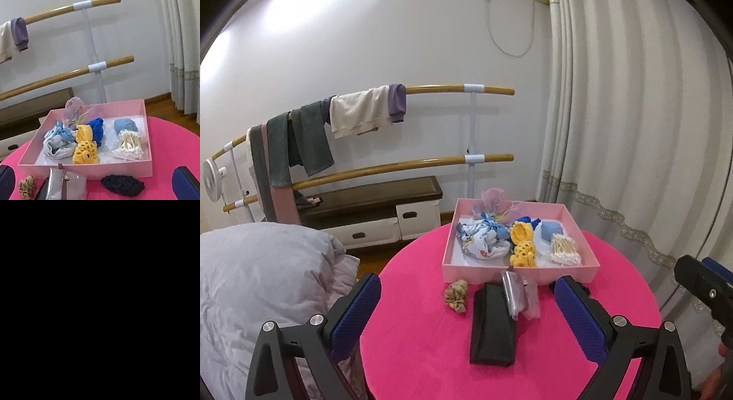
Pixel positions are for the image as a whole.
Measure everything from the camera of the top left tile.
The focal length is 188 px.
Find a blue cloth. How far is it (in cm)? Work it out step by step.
Pixel: (97, 128)
Opposite edges: (93, 119), (102, 140)
Size in pixels = √((102 - 93)² + (140 - 119)²) = 23 px
True size ≈ 5.6 cm
Depth = focal length · true size / size in pixels = 188 · 5.6 / 23 = 45.8 cm
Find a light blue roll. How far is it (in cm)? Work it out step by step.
Pixel: (125, 125)
Opposite edges: (113, 127), (135, 124)
Size in pixels = √((135 - 113)² + (127 - 124)²) = 22 px
True size ≈ 5.5 cm
Depth = focal length · true size / size in pixels = 188 · 5.5 / 22 = 47.0 cm
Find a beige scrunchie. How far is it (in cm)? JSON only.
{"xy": [27, 187], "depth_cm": 35.5}
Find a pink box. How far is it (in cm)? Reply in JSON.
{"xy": [85, 172], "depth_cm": 35.9}
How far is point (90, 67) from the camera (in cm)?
133.4
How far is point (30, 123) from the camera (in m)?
1.445
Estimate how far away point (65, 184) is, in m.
0.324
